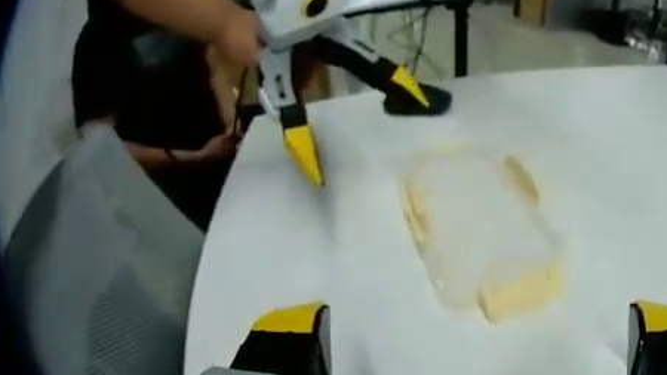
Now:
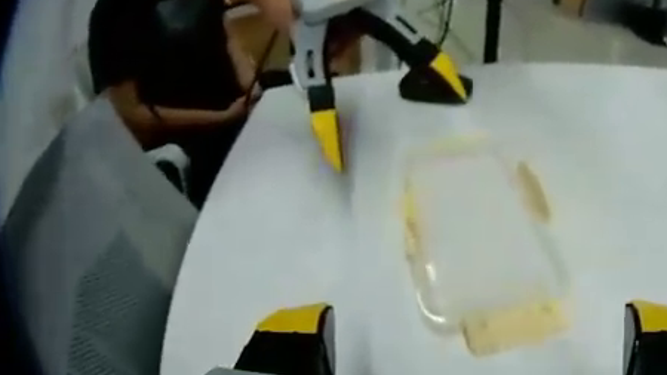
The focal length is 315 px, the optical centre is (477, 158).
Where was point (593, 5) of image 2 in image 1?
[554, 13]
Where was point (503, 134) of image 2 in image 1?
[485, 136]
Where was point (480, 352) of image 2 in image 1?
[496, 316]
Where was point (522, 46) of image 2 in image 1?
[489, 59]
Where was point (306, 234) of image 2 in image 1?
[318, 240]
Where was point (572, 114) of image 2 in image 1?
[545, 114]
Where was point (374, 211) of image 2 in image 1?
[379, 212]
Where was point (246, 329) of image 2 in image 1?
hidden
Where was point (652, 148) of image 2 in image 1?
[622, 136]
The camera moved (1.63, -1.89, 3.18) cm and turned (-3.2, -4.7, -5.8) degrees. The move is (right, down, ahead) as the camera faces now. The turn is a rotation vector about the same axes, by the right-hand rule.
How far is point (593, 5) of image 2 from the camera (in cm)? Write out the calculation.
Same point in image 1: (554, 13)
Lens distortion: too large to triangulate
Depth by eye ≈ 416.8 cm
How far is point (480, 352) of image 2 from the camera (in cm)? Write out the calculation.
Same point in image 1: (496, 316)
Lens distortion: too large to triangulate
Depth by eye ≈ 16.7 cm
